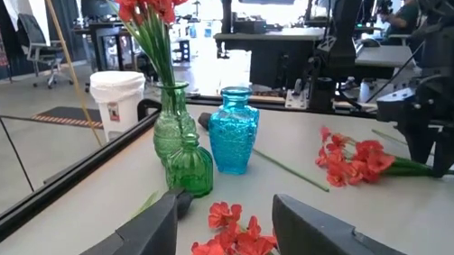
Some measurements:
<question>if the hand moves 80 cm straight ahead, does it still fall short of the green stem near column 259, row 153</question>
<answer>no</answer>
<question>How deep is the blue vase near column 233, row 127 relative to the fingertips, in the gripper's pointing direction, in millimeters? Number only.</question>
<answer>317</answer>
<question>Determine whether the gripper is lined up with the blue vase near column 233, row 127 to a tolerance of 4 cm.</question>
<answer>no</answer>
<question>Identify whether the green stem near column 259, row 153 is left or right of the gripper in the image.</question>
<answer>right</answer>
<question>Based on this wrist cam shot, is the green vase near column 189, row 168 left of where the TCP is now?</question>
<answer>yes</answer>
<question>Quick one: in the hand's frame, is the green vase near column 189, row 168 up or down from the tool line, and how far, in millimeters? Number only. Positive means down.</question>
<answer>86</answer>
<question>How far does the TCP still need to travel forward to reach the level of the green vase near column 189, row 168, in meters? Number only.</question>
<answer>0.272</answer>
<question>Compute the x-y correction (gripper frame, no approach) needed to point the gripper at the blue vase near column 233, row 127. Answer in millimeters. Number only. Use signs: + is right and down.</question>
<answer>39, 41</answer>
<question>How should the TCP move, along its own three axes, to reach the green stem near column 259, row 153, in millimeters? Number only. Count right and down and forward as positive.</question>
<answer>98, 109, 403</answer>
